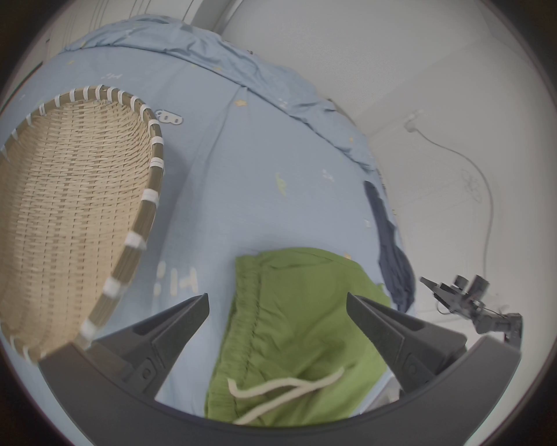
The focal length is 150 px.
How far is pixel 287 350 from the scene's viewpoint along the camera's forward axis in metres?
0.15

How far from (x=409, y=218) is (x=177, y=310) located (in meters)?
1.13

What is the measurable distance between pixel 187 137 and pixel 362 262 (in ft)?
1.56

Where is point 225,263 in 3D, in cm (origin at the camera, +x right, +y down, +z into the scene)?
(-6.2, 4.7, 17.1)

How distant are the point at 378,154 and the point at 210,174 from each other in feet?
4.30

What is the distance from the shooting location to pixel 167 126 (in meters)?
0.18

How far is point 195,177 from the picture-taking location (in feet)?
0.60

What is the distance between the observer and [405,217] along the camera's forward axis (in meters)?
0.79

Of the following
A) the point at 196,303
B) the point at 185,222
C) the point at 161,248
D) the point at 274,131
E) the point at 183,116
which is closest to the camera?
the point at 196,303

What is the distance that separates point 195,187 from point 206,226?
0.181 feet

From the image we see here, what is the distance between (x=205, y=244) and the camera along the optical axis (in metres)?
0.16

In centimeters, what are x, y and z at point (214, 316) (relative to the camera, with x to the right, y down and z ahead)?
(-6.9, 10.2, 14.1)

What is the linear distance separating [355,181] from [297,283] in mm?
527

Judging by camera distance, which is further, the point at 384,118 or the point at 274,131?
the point at 384,118

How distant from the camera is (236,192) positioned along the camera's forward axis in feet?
0.71

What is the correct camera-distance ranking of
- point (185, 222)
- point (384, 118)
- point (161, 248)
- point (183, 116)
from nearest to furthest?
point (161, 248) → point (185, 222) → point (183, 116) → point (384, 118)

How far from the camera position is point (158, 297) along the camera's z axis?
0.11 m

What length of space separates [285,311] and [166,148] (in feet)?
0.89

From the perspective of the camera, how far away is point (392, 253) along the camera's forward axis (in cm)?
52.1

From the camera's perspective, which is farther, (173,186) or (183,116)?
(183,116)

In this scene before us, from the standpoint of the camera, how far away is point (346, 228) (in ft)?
1.23

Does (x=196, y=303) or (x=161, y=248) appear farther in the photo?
(x=161, y=248)

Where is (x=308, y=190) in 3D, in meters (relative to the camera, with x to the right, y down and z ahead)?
(0.067, -0.073, 0.328)
